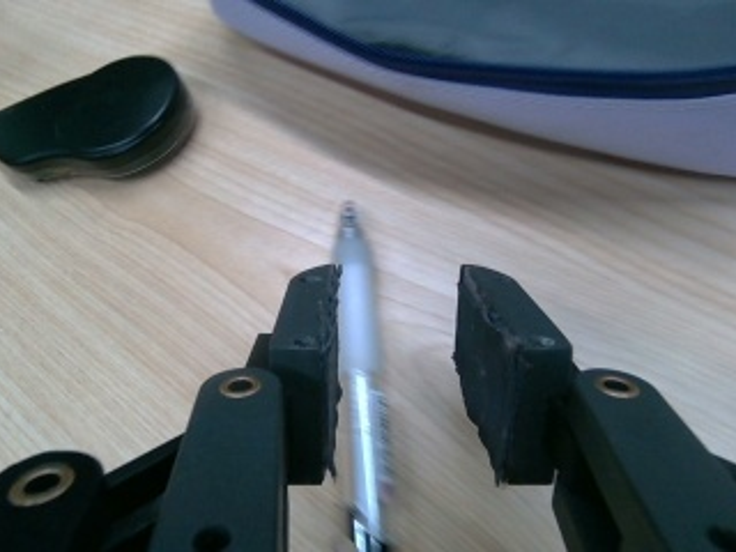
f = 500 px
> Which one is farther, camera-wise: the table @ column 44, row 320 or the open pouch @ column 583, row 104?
table
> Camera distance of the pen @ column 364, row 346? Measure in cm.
13.4
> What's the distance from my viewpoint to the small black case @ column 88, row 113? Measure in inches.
6.8
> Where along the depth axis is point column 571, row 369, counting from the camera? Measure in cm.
7.2
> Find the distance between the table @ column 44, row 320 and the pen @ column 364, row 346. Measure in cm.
10.5
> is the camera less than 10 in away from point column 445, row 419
yes
